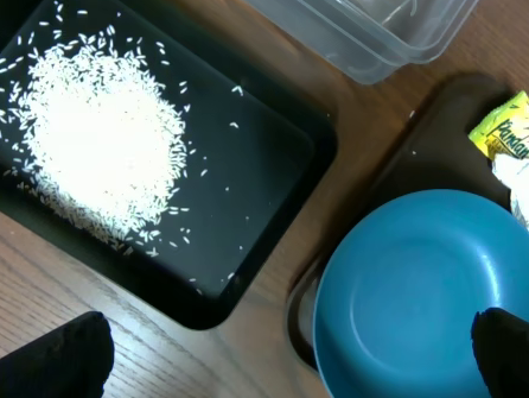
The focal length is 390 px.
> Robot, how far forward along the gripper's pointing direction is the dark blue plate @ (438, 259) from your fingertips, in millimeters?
210
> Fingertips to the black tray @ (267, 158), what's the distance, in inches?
9.4
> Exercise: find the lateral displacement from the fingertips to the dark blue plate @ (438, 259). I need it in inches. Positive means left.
-5.2
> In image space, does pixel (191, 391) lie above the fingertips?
no
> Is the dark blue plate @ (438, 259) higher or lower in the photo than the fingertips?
higher
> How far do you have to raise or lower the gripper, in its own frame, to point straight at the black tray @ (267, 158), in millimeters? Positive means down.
43
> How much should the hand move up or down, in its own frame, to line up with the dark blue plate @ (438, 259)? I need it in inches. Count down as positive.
5.1
